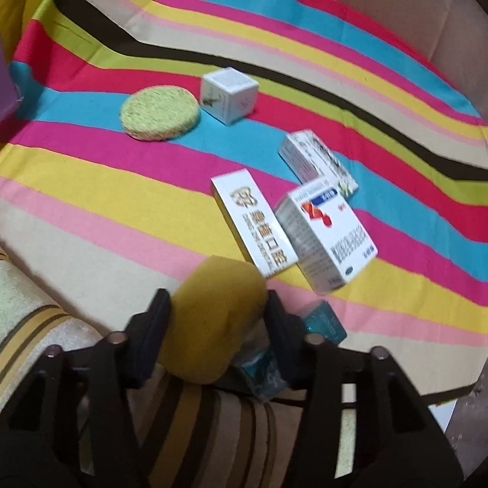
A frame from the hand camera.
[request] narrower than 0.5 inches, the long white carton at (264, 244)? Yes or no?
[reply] No.
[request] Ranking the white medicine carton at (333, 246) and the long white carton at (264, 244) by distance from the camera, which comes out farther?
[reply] The long white carton.
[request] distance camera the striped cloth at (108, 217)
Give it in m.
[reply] About 0.161 meters.
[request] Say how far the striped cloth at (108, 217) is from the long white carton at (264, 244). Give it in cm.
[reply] About 11.6 centimeters.
